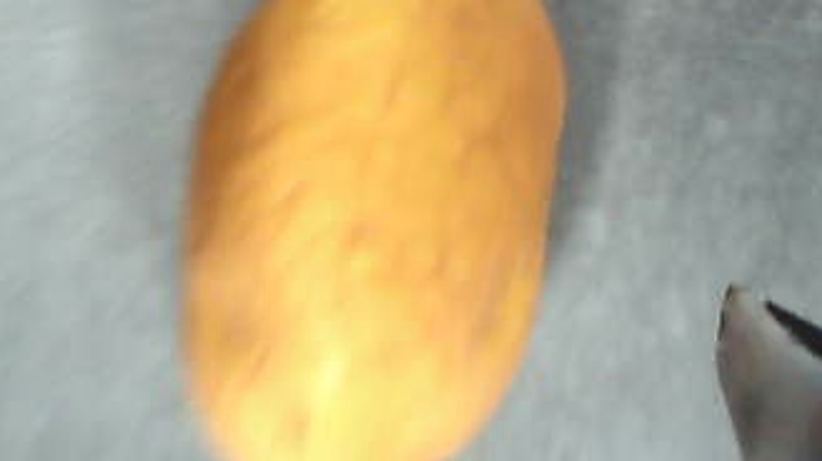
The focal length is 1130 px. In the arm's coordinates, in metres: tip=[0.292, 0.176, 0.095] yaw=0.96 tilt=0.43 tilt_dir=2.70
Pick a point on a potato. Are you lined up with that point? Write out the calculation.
Potato: pixel (372, 214)
Where the gripper would land: (339, 295)
Error right in the image ≈ 0.004 m
Error up in the image ≈ 0.011 m
Image right, in the arm's axes = (cos(yaw), sin(yaw)) = (cos(0.96), sin(0.96)) = (0.574, 0.819)
Image up, in the arm's axes = (-sin(yaw), cos(yaw)) = (-0.819, 0.574)
Move = error right * image right + error up * image up = 0.004 * (0.574, 0.819) + 0.011 * (-0.819, 0.574) = (-0.007, 0.010) m
New position = tip + move = (0.292, 0.176) + (-0.007, 0.010) = (0.285, 0.186) m
Length of the move = sqrt((-0.007)^2 + 0.010^2) = 0.012 m
Lined up (within 0.02 m)? 0.012 < 0.02, so yes
